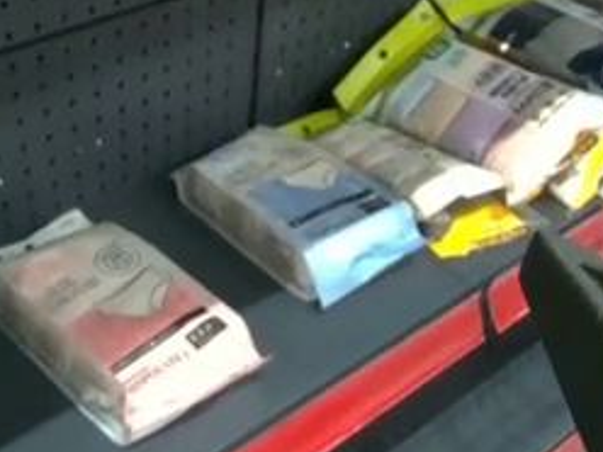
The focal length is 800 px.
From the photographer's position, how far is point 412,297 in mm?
668

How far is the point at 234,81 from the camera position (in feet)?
2.55

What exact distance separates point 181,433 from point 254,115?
38.1cm

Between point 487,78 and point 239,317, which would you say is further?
point 487,78

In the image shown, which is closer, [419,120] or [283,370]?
[283,370]

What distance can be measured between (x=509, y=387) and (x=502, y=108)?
1.575 feet

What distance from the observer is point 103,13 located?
645mm

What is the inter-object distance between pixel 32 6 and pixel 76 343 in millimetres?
264

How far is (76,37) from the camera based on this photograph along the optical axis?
0.64m

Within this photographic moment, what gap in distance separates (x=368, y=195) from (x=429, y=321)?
11.8 cm

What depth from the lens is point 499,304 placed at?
2.303ft

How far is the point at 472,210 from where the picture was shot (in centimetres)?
74.3

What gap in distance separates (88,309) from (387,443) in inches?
22.64

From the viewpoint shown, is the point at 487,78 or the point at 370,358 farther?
the point at 487,78

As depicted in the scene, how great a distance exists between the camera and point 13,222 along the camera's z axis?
67.4cm

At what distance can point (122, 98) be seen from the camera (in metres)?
0.70

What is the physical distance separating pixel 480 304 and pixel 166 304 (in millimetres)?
271

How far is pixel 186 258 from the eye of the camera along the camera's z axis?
26.66 inches

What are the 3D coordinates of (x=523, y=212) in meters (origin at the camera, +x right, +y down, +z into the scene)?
(0.195, -0.009, 0.761)

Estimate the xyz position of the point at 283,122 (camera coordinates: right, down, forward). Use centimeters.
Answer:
(-2.3, -10.6, 84.8)

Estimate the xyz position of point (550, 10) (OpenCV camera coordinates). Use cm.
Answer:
(24.2, -21.2, 86.3)
